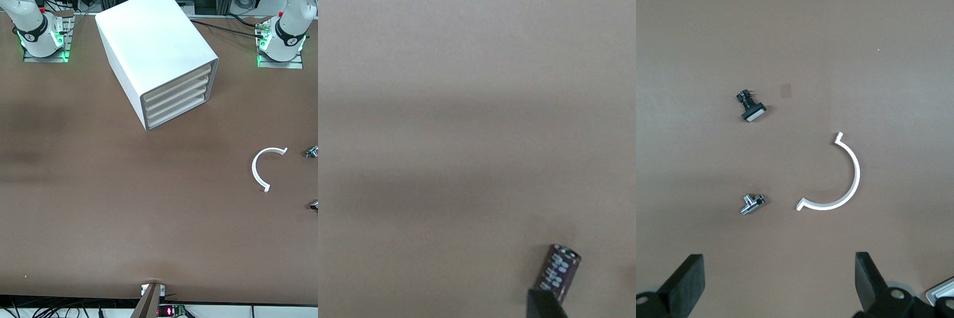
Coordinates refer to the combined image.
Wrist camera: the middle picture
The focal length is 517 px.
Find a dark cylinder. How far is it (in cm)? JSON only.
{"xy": [562, 270], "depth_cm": 50.9}
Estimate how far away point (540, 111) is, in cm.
50.7
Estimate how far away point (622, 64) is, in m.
0.500
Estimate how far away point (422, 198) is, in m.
0.520
